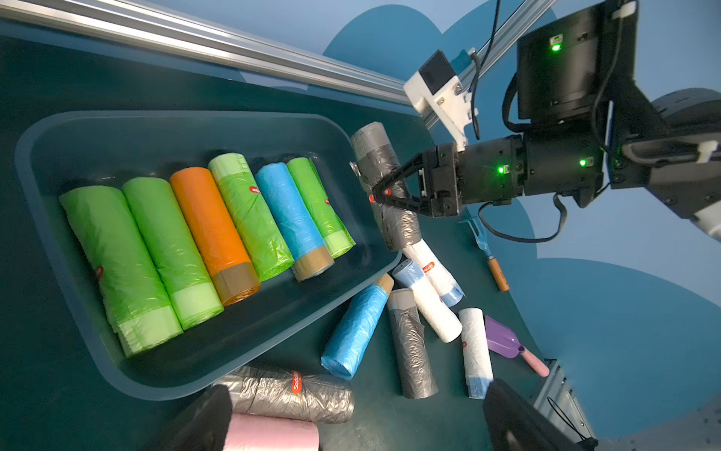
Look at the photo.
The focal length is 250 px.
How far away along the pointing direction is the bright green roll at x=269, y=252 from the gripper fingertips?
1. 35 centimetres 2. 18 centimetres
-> 2
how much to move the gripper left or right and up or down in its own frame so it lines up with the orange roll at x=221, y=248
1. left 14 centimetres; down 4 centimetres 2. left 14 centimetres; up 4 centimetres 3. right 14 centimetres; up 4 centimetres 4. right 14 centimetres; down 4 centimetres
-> 1
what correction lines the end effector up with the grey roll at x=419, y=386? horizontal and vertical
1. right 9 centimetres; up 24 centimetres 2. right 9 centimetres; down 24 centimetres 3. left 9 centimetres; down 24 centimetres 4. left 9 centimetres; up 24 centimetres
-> 2
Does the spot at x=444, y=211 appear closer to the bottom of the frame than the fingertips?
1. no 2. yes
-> 1
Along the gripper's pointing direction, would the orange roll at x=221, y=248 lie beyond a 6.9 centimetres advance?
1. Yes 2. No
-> 1
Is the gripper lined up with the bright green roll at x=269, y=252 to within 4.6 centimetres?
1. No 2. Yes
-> 1
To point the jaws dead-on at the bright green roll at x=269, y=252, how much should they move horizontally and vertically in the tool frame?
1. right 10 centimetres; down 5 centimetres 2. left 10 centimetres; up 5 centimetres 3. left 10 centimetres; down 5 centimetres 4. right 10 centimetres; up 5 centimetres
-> 3
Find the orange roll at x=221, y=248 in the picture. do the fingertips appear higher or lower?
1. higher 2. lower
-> 2
